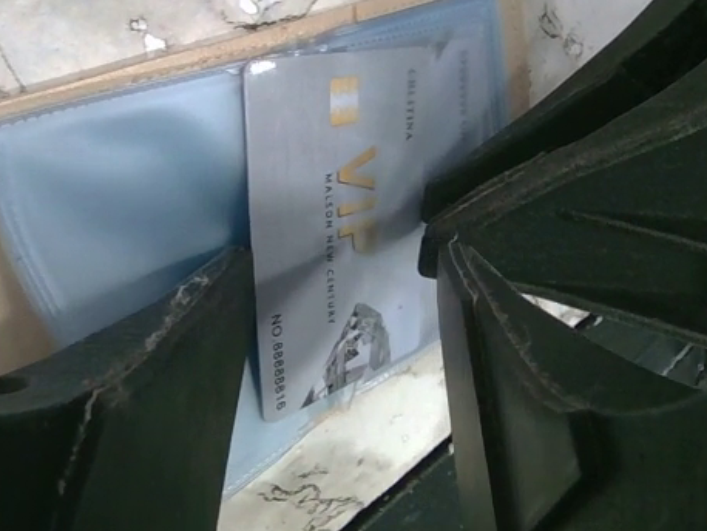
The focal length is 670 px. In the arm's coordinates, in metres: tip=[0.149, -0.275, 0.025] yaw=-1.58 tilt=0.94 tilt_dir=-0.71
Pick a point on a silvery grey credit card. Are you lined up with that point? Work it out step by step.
Silvery grey credit card: pixel (337, 139)
Spot straight below the gripper: (309, 244)
Gap right in the picture ≈ 0.008 m
Gap up in the picture ≈ 0.024 m
Picture right, in the arm's axes = (cos(yaw), sin(yaw)) = (cos(-1.58), sin(-1.58)) = (-0.009, -1.000)
Picture up, in the arm's axes = (-sin(yaw), cos(yaw)) = (1.000, -0.009)
Move = gap right × picture right + gap up × picture up = 0.008 × (-0.009, -1.000) + 0.024 × (1.000, -0.009) = (0.024, -0.008) m
New position = tip + move = (0.149, -0.275) + (0.024, -0.008) = (0.173, -0.283) m
Length of the move = √(0.024² + (-0.008)²) = 0.025 m
Lined up (within 0.02 m)? 0.025 ≥ 0.02, so no
